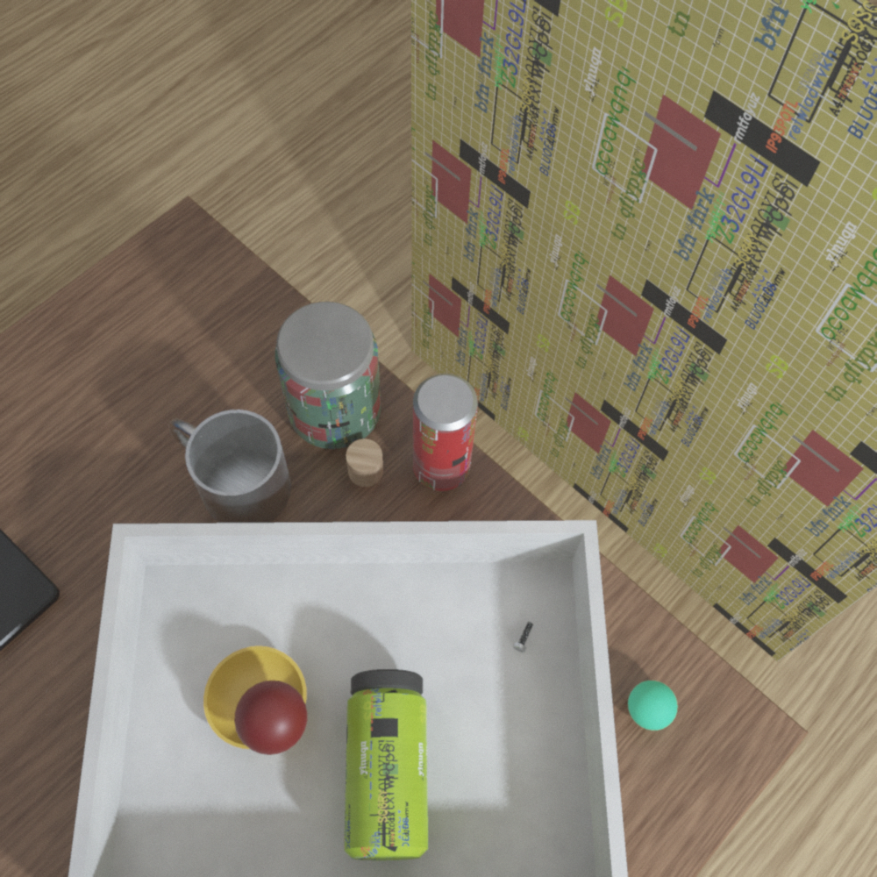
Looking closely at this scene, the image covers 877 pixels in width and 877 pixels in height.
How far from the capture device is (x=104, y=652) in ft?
2.662

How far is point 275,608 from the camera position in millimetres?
904

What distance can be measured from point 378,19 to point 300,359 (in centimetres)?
162.1

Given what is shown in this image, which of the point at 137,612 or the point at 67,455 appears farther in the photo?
the point at 67,455

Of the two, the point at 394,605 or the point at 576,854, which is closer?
the point at 576,854

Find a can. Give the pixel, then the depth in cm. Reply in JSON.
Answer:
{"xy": [443, 431], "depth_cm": 84.1}

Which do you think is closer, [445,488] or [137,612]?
[137,612]

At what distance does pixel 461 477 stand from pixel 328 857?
1.105ft

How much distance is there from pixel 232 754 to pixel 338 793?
0.092m

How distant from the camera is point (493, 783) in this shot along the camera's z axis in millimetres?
844

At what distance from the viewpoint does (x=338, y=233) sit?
2006 millimetres

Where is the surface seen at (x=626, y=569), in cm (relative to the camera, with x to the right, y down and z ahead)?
(31.2, 21.7, 172.3)

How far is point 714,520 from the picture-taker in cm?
149.8

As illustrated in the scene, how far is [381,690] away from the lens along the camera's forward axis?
81.4cm

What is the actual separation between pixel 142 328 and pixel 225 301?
0.086 meters

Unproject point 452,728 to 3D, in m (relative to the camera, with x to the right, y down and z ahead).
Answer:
(0.012, 0.240, 0.863)

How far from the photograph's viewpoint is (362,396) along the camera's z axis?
90.3cm

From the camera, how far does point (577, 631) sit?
2.954 ft
